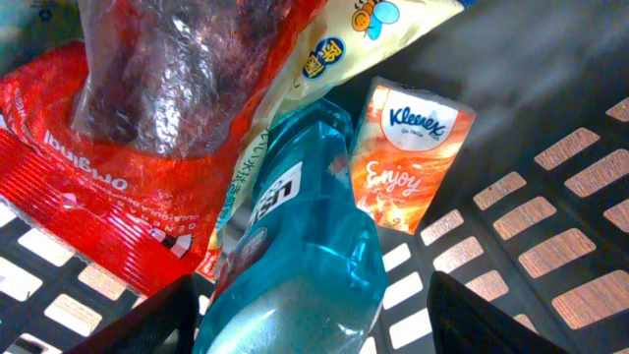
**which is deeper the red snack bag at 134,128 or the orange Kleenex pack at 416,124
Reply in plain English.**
Between the red snack bag at 134,128 and the orange Kleenex pack at 416,124, the one lying at greater depth is the orange Kleenex pack.

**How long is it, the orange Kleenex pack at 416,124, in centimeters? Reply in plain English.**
Measured along its longest side, the orange Kleenex pack at 416,124 is about 7.4 cm.

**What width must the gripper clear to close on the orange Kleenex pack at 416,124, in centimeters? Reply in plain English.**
From the image, the width of the orange Kleenex pack at 416,124 is estimated at 4.9 cm.

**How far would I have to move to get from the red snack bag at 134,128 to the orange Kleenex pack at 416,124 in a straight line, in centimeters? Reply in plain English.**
As the crow flies, the red snack bag at 134,128 to the orange Kleenex pack at 416,124 is 11.7 cm.

